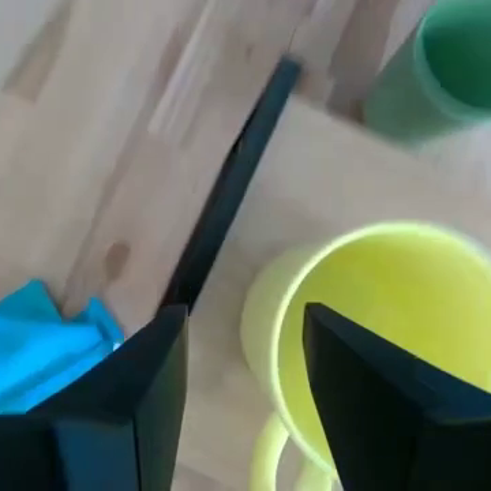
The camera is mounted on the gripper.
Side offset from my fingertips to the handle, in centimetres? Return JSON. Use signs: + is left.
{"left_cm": -2.0}
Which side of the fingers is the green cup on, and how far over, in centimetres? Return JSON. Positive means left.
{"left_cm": -17.9}
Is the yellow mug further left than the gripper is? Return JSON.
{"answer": false}
